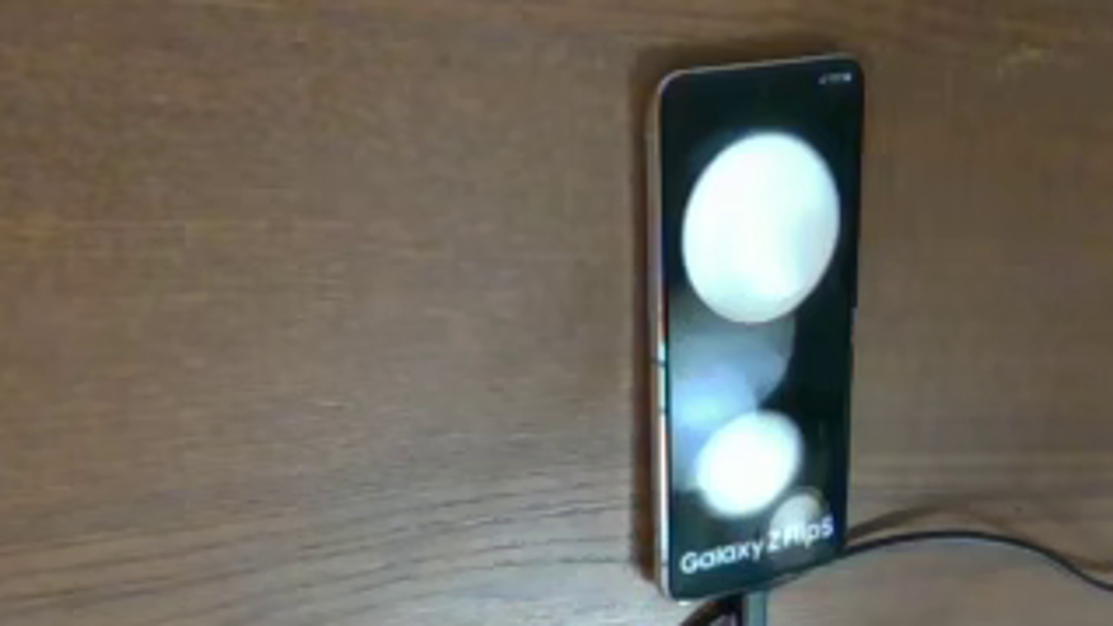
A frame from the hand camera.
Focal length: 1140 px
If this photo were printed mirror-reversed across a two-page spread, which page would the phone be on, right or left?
Left.
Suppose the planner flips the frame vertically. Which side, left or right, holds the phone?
Right.
